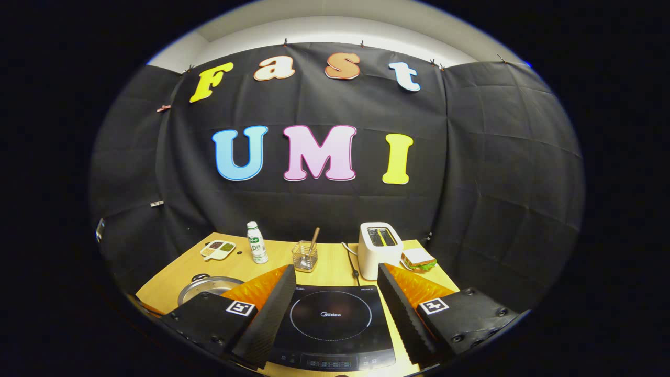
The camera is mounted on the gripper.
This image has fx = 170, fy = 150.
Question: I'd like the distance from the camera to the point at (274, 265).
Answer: 58.7 cm

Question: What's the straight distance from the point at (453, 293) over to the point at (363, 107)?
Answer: 96.1 cm

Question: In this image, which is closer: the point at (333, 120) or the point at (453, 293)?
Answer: the point at (453, 293)

